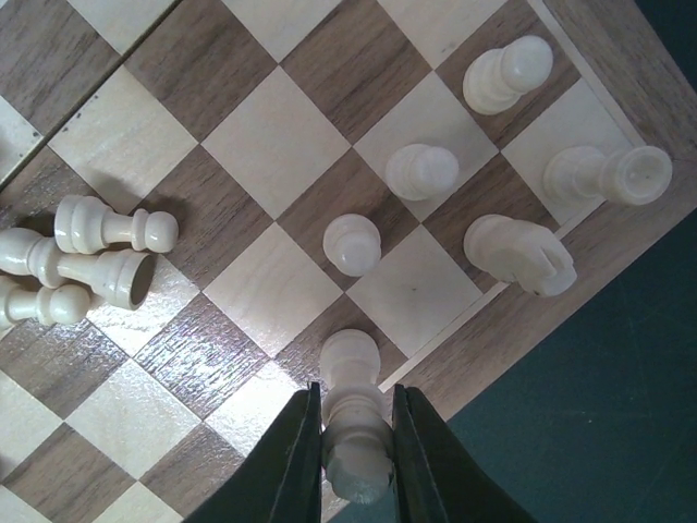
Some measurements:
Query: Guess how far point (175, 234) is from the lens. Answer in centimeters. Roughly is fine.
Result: 12 centimeters
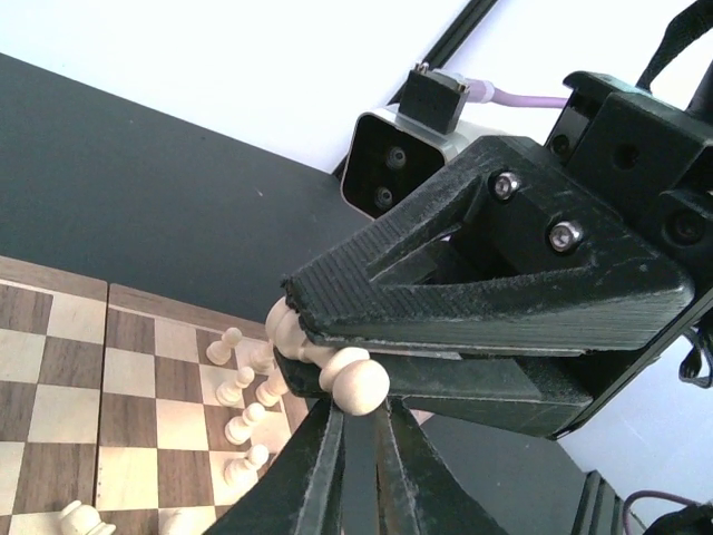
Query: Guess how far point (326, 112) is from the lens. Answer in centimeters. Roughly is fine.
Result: 82 centimeters
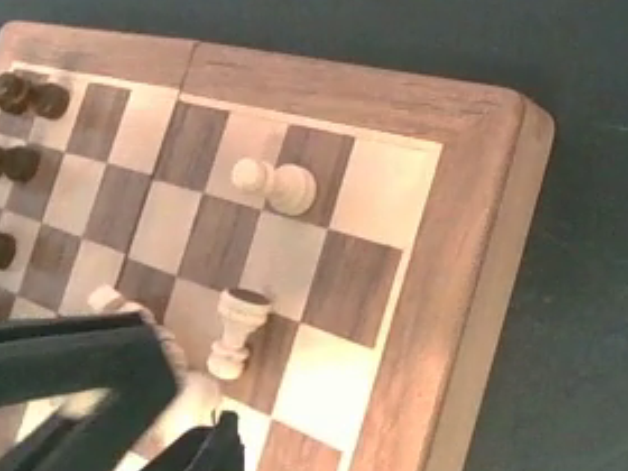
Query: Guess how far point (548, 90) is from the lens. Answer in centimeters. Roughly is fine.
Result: 27 centimeters
